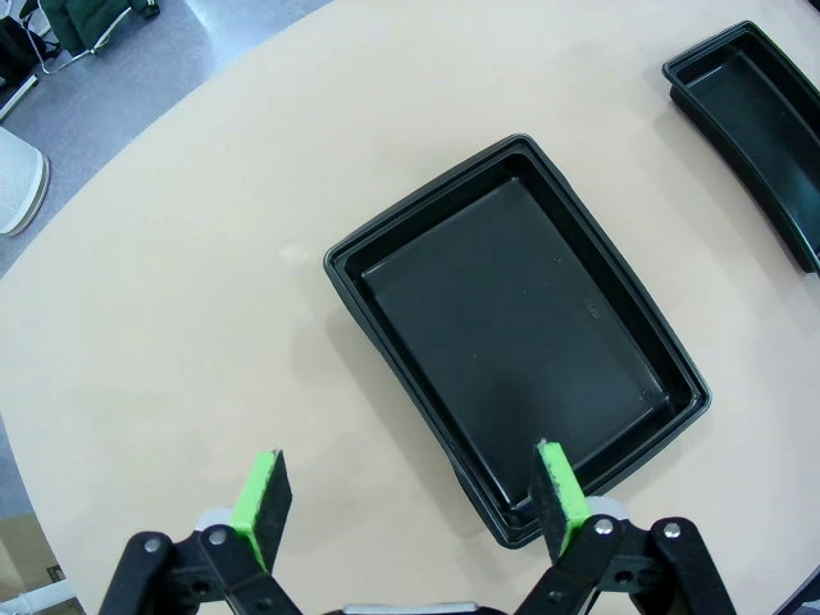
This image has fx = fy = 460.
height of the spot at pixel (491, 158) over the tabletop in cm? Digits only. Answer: 2.7
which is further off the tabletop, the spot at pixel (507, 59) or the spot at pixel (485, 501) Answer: spot at pixel (485, 501)
